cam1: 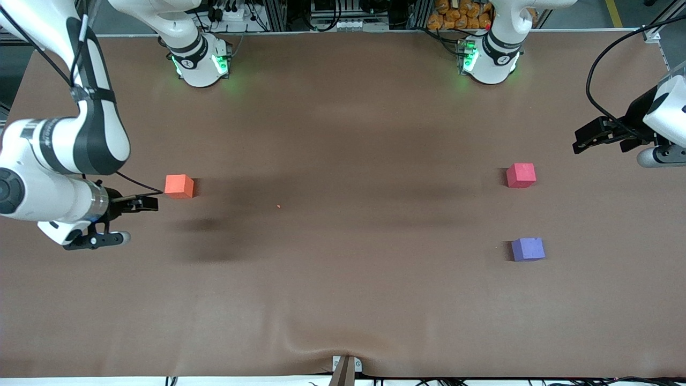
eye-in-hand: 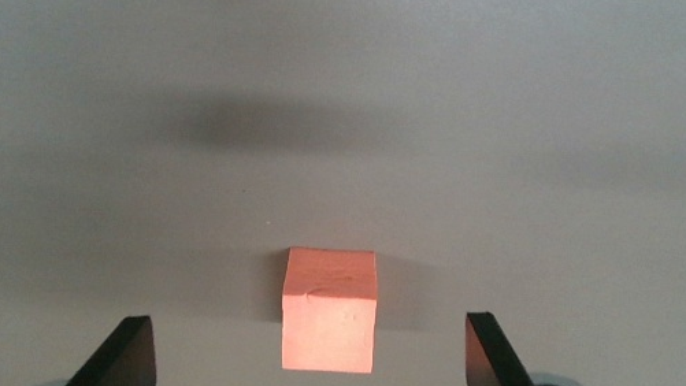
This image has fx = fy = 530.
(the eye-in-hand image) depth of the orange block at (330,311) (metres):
0.342
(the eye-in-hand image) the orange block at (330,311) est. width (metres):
0.061
